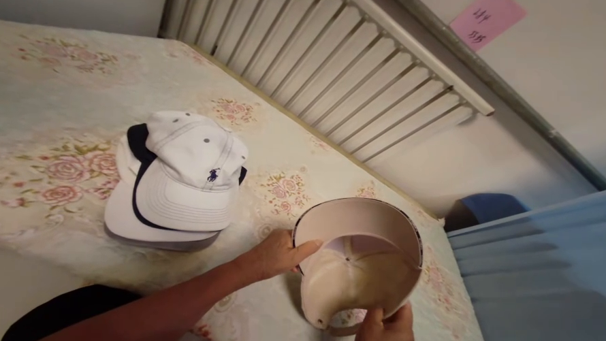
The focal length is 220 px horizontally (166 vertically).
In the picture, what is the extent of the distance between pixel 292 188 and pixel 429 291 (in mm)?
565

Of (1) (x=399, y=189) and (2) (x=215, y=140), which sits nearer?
(2) (x=215, y=140)

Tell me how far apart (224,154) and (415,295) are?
0.672 metres

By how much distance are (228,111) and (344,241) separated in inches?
22.93

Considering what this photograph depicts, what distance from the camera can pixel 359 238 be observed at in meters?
0.390

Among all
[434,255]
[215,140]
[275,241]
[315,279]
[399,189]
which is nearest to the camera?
[275,241]

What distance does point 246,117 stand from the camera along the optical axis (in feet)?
2.354

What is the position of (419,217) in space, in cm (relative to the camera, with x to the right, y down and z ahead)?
(51.5, 28.0, 96.9)

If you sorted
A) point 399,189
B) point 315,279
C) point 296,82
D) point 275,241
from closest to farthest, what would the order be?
point 275,241
point 315,279
point 296,82
point 399,189

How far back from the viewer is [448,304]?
616mm

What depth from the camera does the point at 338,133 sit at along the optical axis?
99.6 centimetres

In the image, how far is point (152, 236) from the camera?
10.66 inches

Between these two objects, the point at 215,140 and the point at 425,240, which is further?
the point at 425,240

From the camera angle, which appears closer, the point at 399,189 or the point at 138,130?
the point at 138,130

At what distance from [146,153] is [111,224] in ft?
0.458

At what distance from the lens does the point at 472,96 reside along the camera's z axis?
0.774 metres

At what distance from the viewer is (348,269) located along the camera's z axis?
0.409 meters

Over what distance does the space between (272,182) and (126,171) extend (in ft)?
0.987

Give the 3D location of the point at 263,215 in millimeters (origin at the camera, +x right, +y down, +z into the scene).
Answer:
(-86, 129, 459)

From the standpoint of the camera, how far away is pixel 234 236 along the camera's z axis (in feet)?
1.251

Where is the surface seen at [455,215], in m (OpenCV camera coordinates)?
(0.776, 0.306, 1.120)

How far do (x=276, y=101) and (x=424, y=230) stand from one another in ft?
3.141

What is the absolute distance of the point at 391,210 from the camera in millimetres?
263
